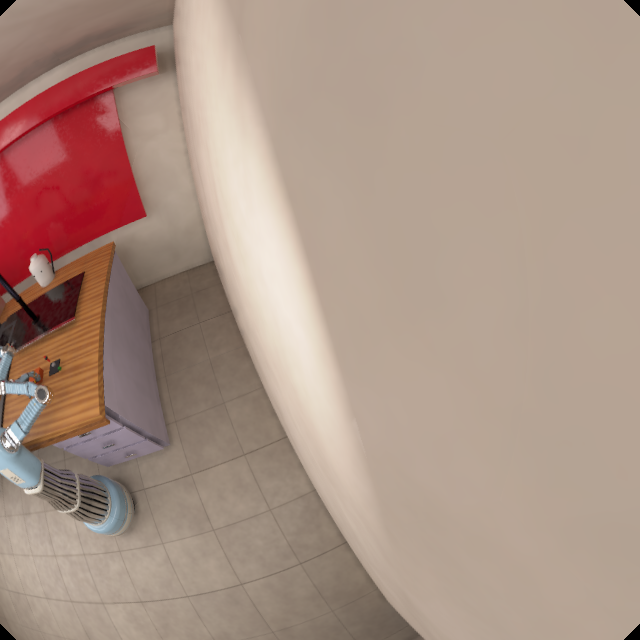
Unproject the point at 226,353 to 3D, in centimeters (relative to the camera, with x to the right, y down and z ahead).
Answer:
(-82.7, 29.6, 224.2)

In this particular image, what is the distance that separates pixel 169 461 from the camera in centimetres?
160.4

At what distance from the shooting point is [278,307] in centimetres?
37.1

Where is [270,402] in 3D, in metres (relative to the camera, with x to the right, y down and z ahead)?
(-0.387, 0.645, 1.987)

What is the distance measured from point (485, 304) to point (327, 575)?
2.021 metres

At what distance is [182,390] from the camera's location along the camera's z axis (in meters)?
1.988

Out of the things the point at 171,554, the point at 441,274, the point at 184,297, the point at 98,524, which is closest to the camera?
the point at 441,274

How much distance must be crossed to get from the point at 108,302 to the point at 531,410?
2.150 meters

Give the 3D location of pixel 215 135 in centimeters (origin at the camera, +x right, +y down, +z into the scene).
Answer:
(-20.1, -35.5, 39.8)

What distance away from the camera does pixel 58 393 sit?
0.958 meters

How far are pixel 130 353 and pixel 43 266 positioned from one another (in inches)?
49.88

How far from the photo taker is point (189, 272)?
2.894 metres

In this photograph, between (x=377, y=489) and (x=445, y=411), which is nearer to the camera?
(x=445, y=411)

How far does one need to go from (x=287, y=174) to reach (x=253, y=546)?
201.6 cm

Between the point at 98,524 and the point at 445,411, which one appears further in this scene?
the point at 98,524

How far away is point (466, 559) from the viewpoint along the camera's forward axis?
0.392 ft

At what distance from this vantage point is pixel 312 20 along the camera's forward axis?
0.073m

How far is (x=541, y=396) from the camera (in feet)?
0.200

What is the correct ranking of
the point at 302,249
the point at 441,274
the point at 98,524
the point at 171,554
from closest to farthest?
the point at 441,274, the point at 302,249, the point at 98,524, the point at 171,554

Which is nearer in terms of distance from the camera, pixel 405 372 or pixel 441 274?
pixel 441 274

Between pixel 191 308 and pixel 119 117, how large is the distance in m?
2.060

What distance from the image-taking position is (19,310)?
127.6 cm

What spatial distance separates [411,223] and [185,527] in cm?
217.0
